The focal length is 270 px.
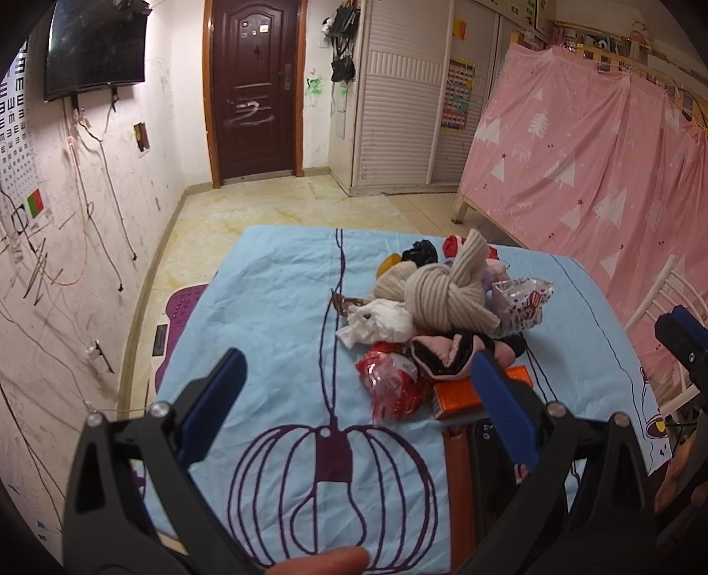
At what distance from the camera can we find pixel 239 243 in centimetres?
34.3

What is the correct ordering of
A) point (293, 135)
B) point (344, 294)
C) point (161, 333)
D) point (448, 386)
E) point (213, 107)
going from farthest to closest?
point (293, 135) → point (213, 107) → point (161, 333) → point (344, 294) → point (448, 386)

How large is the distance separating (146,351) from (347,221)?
1502 millimetres

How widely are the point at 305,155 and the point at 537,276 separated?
8.295 ft

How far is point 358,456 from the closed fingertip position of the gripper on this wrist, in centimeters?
9.4

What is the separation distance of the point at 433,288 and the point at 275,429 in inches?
6.38

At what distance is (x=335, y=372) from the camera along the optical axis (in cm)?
21.3

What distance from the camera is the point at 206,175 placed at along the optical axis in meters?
2.177

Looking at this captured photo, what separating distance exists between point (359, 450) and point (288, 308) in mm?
153

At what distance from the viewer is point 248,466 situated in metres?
0.145

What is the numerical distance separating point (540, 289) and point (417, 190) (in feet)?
7.675

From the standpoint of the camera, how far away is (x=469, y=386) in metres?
0.185

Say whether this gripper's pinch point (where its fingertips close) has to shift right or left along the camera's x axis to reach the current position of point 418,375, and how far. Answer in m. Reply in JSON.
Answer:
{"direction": "right", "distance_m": 0.046}

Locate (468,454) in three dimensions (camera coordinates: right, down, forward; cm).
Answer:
(7.8, 12.3, 15.1)

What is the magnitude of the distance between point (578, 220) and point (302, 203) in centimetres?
191.4

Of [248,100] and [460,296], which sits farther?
[248,100]

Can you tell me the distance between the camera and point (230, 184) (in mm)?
2341

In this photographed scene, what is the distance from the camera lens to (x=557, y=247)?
1208mm

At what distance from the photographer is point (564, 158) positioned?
3.541ft

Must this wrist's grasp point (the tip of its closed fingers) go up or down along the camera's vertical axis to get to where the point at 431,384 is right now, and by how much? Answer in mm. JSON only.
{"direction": "down", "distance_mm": 46}

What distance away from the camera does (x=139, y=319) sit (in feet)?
3.325

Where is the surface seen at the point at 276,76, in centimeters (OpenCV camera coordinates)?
(-72.1, -178.2, 183.1)

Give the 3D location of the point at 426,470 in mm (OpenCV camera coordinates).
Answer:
(48, 135, 154)

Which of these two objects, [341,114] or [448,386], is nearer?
[448,386]

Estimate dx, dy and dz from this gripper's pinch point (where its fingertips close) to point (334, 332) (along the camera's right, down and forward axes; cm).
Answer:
(-2.2, 1.4, 11.5)

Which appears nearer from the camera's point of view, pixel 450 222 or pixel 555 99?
pixel 555 99

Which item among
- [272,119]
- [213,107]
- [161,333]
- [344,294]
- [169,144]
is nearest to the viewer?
[344,294]
